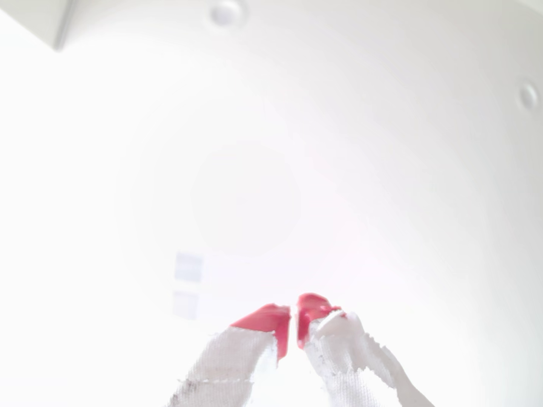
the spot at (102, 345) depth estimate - 1105 mm
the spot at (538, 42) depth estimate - 1158 mm
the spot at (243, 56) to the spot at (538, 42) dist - 950 mm
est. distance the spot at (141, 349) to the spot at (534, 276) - 1154 mm
